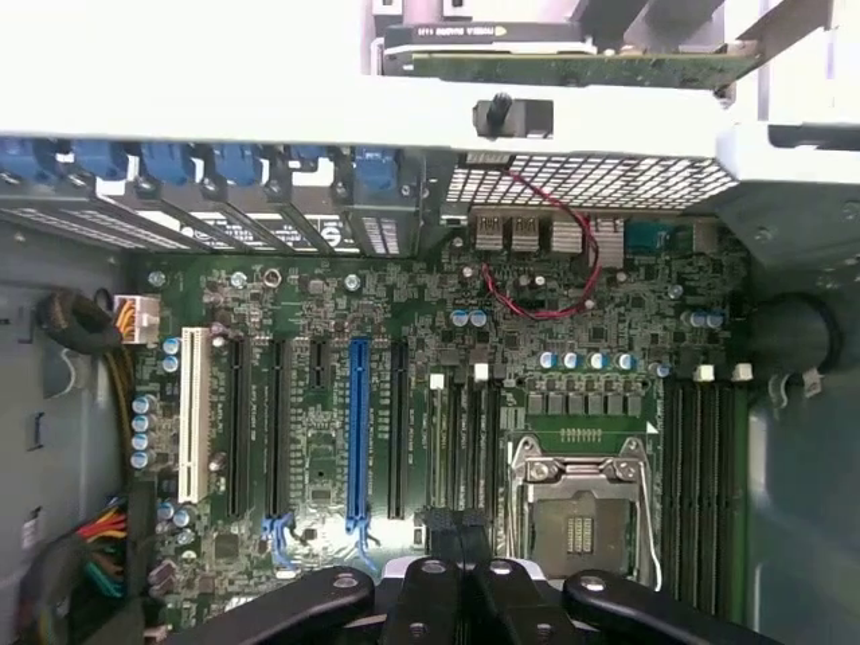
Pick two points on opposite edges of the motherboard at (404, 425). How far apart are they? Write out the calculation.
Physical span ~ 31.4 cm
Edge pixels: (144, 432), (744, 417)
Span in pixels = sqrt((744 - 144)**2 + (432 - 417)**2) = 600 px
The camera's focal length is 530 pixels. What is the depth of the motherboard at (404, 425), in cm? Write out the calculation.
Depth = focal length * physical span / span in pixels = 530 * 31.4 / 600 = 27.7 cm
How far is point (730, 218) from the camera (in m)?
0.229
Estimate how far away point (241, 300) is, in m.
0.274
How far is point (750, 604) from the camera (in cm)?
27.7
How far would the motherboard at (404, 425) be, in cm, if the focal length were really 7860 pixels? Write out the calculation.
Depth = focal length * physical span / span in pixels = 7860 * 31.4 / 600 = 411.3 cm
